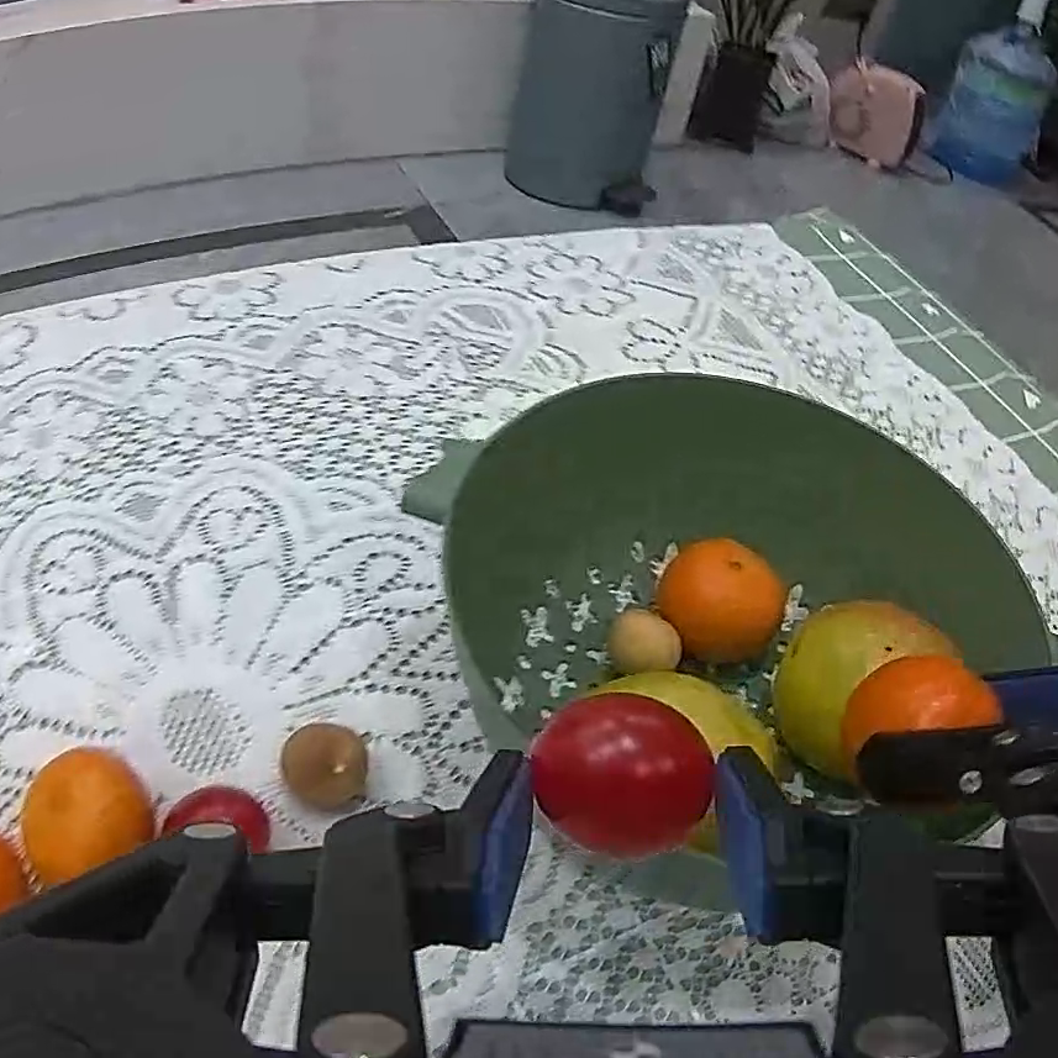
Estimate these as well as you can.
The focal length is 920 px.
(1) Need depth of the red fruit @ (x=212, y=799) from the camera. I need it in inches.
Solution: 9.5 in
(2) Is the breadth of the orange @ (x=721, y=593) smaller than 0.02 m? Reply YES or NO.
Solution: NO
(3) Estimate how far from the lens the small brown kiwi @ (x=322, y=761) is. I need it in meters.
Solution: 0.263 m
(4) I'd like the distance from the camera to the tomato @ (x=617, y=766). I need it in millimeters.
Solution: 148 mm
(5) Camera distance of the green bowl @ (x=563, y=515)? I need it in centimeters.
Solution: 33.7 cm
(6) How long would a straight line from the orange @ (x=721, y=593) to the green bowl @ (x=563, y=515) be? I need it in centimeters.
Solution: 6.4 cm
